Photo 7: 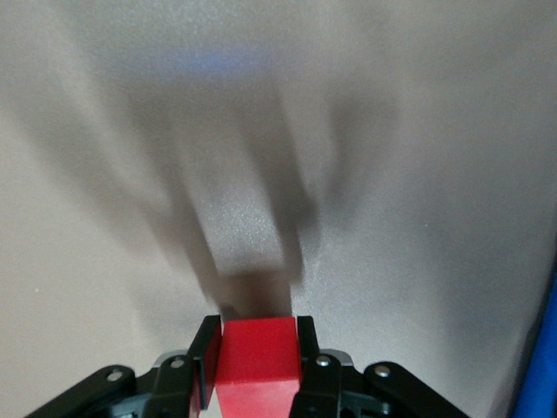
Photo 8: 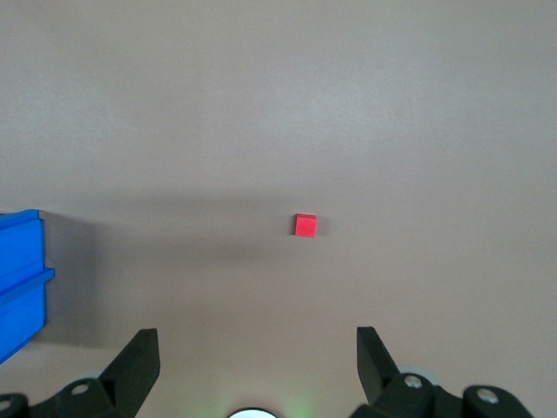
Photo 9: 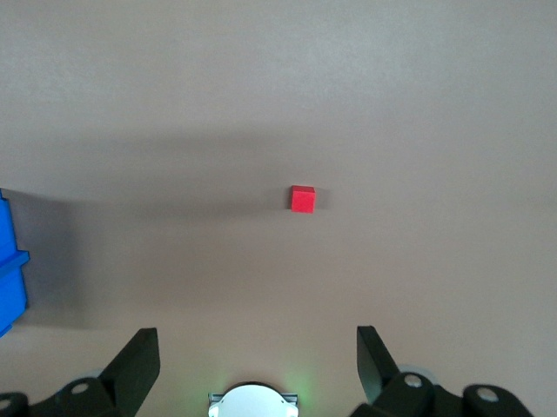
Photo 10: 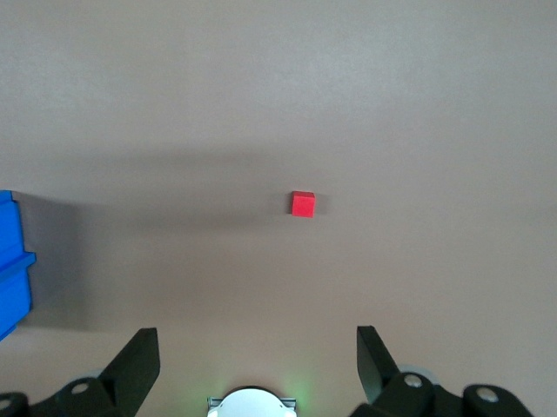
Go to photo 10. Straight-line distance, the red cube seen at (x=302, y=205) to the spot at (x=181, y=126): 0.235 m.
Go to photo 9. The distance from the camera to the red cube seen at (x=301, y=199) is 0.529 m.
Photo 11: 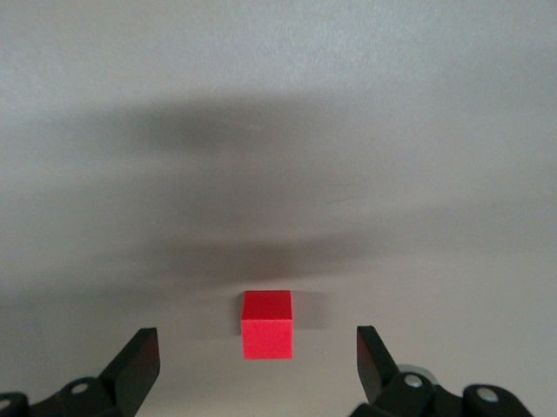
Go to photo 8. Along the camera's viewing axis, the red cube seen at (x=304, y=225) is 0.602 m out.
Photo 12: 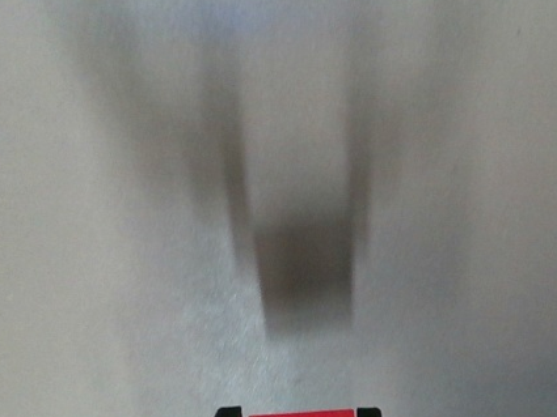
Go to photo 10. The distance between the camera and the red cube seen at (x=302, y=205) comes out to 0.552 m.
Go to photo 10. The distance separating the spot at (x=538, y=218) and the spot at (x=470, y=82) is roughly 0.277 m.
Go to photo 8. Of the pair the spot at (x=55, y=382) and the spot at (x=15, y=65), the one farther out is the spot at (x=55, y=382).
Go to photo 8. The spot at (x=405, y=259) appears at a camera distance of 0.646 m.
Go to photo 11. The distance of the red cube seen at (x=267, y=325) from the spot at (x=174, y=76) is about 0.170 m.
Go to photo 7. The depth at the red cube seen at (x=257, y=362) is 0.137 m.
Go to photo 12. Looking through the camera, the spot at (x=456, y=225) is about 0.192 m away.
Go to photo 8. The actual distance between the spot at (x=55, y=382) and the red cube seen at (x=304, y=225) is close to 0.624 m.
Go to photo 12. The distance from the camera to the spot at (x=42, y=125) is 0.176 m.
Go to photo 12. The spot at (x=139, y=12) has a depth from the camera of 0.164 m.
